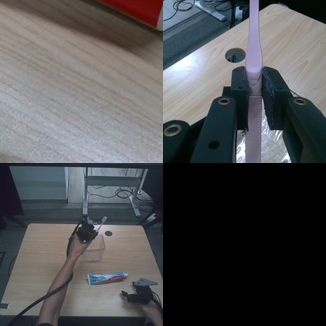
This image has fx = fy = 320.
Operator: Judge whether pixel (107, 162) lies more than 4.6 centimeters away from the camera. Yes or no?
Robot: yes
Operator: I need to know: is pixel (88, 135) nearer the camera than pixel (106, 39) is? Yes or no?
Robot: yes
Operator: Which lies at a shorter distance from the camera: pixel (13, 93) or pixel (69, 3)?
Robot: pixel (13, 93)
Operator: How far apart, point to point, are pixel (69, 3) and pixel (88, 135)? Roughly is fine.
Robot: 6 centimeters
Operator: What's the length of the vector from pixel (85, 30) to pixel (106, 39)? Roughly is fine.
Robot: 1 centimeter
